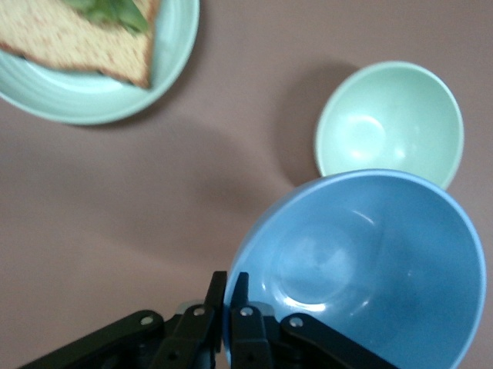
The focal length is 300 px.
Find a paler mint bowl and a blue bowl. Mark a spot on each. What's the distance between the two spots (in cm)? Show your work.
Paler mint bowl: pixel (391, 123), depth: about 29.6 cm
Blue bowl: pixel (370, 268), depth: about 18.0 cm
Offset across the image: about 13.3 cm
Depth offset = 29.6 - 18.0 = 11.6 cm
Straight-line distance = sqrt(offset across the image^2 + depth offset^2) = sqrt(13.3^2 + 11.6^2) = 17.6 cm
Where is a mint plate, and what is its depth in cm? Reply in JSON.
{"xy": [107, 100], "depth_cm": 26.5}
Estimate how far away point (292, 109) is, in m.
0.295
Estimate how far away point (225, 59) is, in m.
0.280
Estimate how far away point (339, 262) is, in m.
0.182
